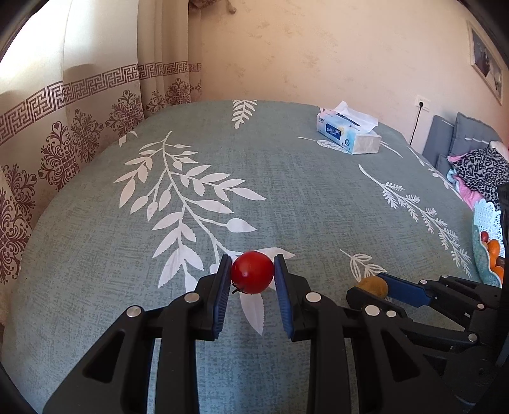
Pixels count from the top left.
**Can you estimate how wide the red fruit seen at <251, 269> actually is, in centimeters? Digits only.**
2.7

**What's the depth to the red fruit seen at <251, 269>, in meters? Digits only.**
0.111

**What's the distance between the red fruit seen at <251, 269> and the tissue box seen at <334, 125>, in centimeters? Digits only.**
35.7

